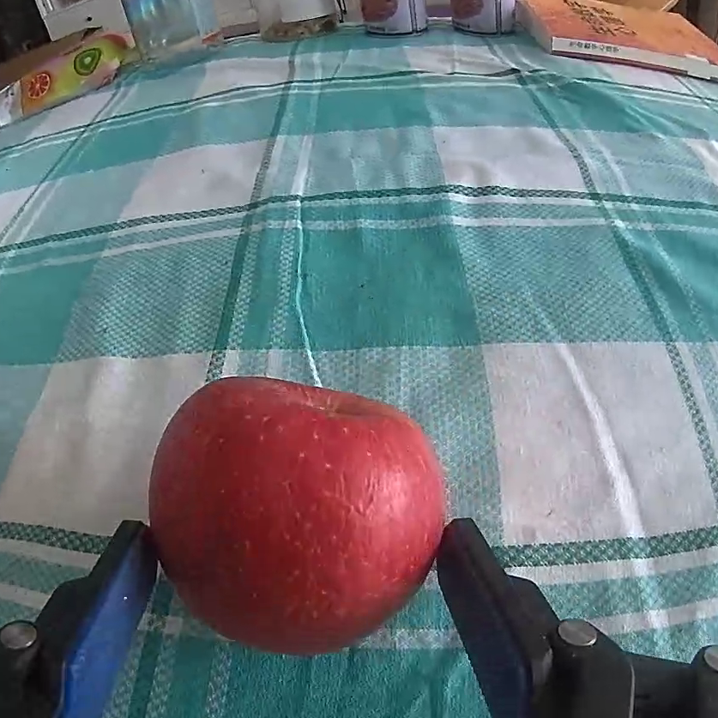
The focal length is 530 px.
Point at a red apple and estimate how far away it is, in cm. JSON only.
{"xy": [297, 515], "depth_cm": 9.1}
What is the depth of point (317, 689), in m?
0.12
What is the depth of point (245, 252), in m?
0.23
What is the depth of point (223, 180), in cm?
27.8
